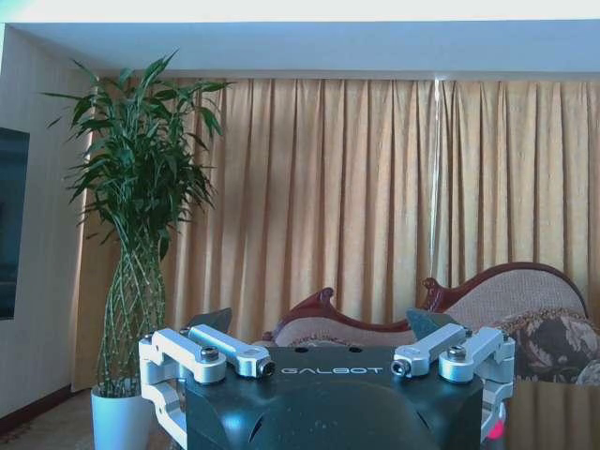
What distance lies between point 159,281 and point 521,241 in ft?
7.75

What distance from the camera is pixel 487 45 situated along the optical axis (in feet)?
6.75

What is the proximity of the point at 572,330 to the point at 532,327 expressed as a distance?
0.17 m

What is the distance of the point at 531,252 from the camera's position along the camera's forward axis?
252.0 centimetres

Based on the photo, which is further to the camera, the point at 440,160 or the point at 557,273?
the point at 440,160

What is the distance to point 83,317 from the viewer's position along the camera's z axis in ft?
8.63

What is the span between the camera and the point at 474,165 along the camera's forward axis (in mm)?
2589

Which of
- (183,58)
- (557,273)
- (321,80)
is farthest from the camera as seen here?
(321,80)

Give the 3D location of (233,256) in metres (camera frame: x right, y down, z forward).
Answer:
(-0.481, 0.189, 2.641)

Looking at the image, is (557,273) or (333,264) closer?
(557,273)

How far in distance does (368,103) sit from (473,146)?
2.635ft

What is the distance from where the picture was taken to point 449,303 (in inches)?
78.66

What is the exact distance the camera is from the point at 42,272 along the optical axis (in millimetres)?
2342

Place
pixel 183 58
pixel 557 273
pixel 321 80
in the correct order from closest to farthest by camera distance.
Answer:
pixel 557 273
pixel 183 58
pixel 321 80

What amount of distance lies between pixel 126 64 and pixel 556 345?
2939 mm

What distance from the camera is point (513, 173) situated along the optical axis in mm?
2578

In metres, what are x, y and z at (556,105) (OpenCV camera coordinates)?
(1.799, -0.878, 2.581)

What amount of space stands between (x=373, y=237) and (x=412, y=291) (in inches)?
17.49

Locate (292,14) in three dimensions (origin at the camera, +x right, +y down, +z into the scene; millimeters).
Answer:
(-47, -1103, 1877)

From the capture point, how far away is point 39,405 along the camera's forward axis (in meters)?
2.33

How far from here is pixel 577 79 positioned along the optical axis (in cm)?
252.9

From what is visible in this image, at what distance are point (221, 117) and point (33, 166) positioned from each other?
4.049 feet
